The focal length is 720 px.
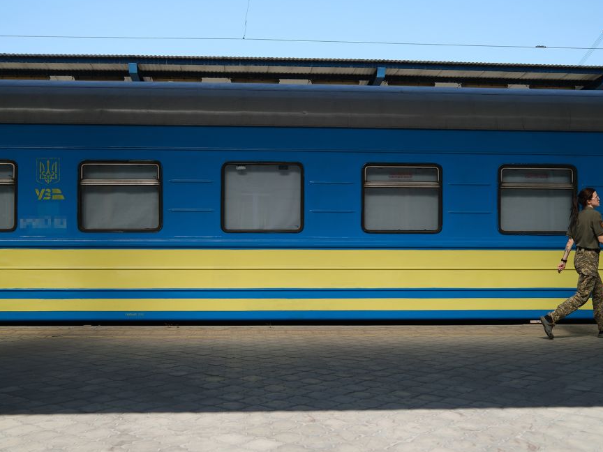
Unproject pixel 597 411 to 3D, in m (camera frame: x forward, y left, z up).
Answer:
(5.06, -2.10, -1.31)

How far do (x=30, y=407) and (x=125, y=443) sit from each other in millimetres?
1217

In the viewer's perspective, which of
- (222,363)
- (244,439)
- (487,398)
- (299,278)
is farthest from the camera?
(299,278)

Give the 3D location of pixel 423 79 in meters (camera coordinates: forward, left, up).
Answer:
(11.13, -1.90, 2.27)

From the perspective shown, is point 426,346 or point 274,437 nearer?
point 274,437

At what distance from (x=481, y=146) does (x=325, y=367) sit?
3.29 m

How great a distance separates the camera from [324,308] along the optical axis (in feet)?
26.2

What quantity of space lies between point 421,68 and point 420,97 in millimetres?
3120

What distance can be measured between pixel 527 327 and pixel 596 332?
872 millimetres

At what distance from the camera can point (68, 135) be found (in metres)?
7.88

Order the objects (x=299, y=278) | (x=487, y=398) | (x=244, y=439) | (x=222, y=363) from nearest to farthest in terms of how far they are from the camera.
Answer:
(x=244, y=439) → (x=487, y=398) → (x=222, y=363) → (x=299, y=278)

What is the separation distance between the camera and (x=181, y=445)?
432 cm

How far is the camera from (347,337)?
837 cm

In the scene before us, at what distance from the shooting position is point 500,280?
818cm

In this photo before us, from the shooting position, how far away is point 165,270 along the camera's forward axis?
7918 millimetres

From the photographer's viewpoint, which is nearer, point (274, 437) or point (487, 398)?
point (274, 437)

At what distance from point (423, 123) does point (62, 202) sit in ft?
13.5

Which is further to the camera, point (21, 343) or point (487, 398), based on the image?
point (21, 343)

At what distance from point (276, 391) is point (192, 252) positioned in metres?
2.69

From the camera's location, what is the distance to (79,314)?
7864 millimetres

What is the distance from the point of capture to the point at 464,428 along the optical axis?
15.3 ft

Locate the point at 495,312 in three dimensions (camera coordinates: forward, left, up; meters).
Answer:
(8.18, -2.21, -0.98)

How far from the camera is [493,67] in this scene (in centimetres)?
1142
